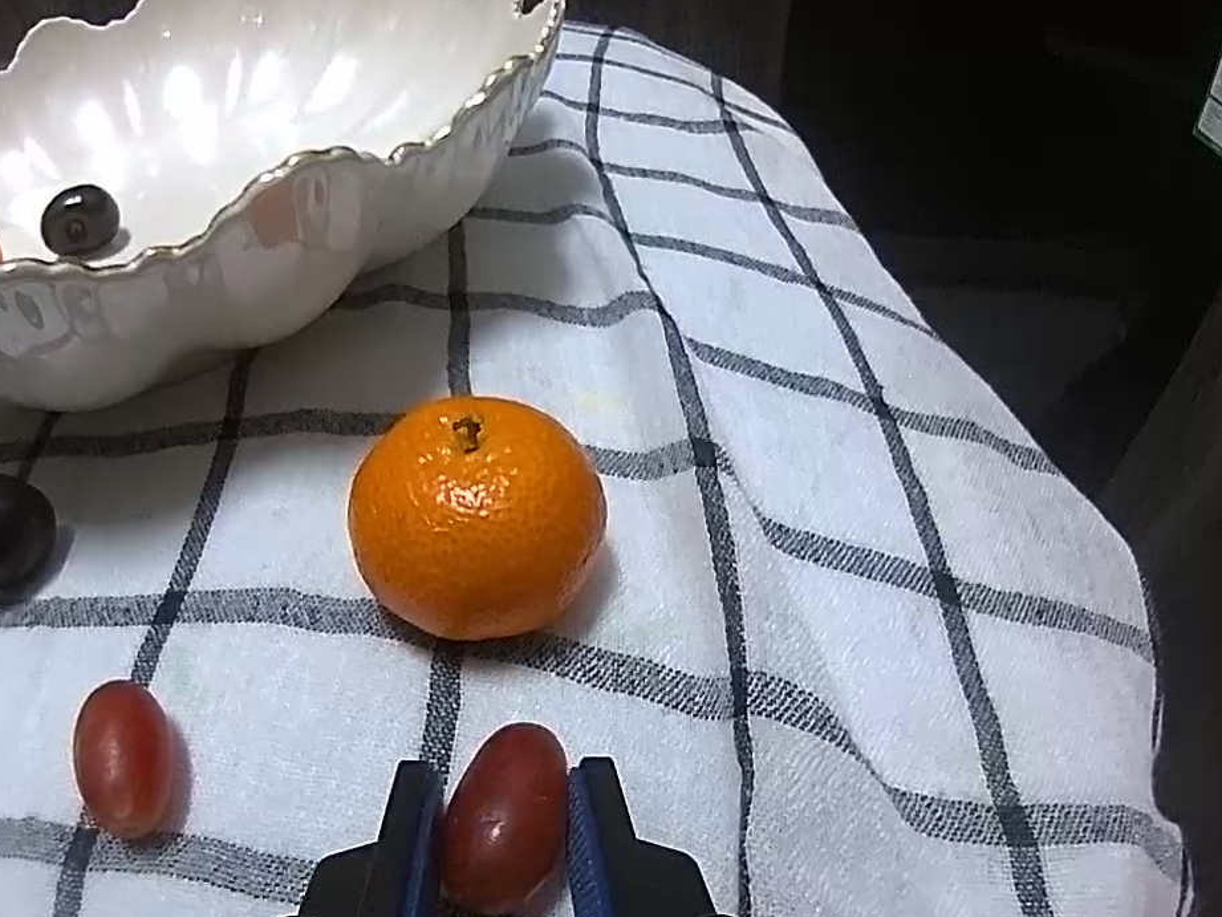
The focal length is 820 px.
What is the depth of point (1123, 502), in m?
0.37
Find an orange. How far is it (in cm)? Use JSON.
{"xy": [476, 534], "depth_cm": 13.1}
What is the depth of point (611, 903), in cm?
8.2
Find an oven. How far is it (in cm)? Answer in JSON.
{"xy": [1062, 20], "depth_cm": 36.0}
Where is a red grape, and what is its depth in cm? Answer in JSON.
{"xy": [504, 818], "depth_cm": 11.0}
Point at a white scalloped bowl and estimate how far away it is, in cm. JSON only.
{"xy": [357, 232], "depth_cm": 16.2}
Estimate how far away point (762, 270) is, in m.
0.22
